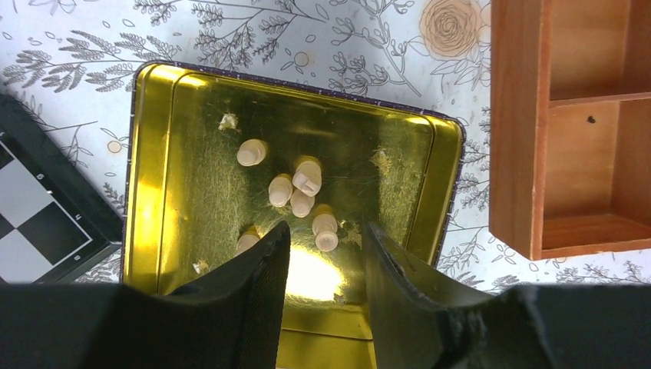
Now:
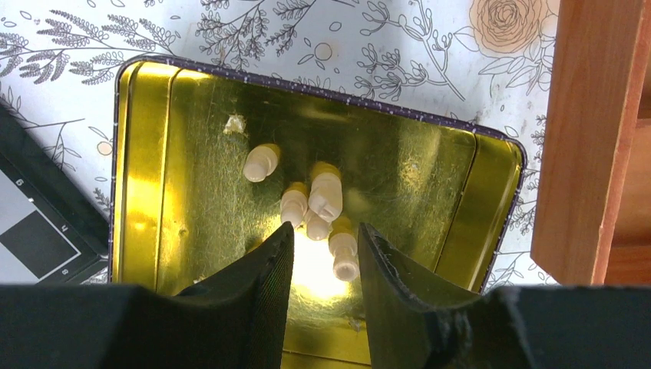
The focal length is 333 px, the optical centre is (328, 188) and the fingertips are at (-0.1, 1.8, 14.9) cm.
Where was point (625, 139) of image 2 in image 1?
[542, 117]
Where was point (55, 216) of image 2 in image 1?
[70, 206]
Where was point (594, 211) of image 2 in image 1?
[528, 179]
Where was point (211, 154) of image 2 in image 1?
[208, 148]
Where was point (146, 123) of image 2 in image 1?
[154, 121]
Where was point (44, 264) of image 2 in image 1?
[58, 251]
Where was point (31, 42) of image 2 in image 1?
[53, 57]
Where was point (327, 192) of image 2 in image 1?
[308, 172]
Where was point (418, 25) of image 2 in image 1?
[379, 36]
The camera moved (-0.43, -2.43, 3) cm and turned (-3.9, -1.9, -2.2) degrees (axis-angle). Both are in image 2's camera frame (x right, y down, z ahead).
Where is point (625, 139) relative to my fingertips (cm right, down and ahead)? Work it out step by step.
Same point in image 1: (542, 117)
Lens distortion: small
Corrected for the turn = (542, 117) rotated by (3.9, 1.9, 2.2) degrees = (565, 100)
Shift in x = 565 - 625 = -60 px
Pixels from centre = 565 - 328 = 237 px
Depth = (focal length · move right - pixels from centre · move ahead) / shift = (333 · (-0.43) - 237 · 3) / (-60) = (-143.19 - 711) / (-60) = -854.19 / (-60) = 14.2 cm
Right of the camera = (x - centre x) · depth / focal length = (625 - 328) · 14.2 / 333 = 12.7 cm
Down from the camera = (y - centre y) · depth / focal length = (139 - 188) · 14.2 / 333 = -2.1 cm
Offset = (right, down, depth) - fingertips = (12.7, -2.1, 14.2) - (-0.1, 1.8, 14.9) = (12.8, -3.9, -0.7) cm
Between the fingers? no
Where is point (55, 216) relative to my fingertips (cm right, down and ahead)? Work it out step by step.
Same point in image 1: (70, 206)
Lens distortion: small
Corrected for the turn = (70, 206) rotated by (3.9, 1.9, 2.2) degrees = (87, 174)
Shift in y = 174 - 216 = -42 px
Pixels from centre = 174 - 188 = -14 px
Depth = (focal length · move down - pixels from centre · move ahead) / shift = (333 · (-2.43) - (-14) · 3) / (-42) = (-809.19 - (-42)) / (-42) = -767.19 / (-42) = 18.3 cm
Right of the camera ≈ -15.2 cm
Down from the camera ≈ 1.6 cm
Offset = (right, down, depth) - fingertips = (-15.2, 1.6, 18.3) - (-0.1, 1.8, 14.9) = (-15.1, -0.2, 3.4) cm
Between the fingers? no
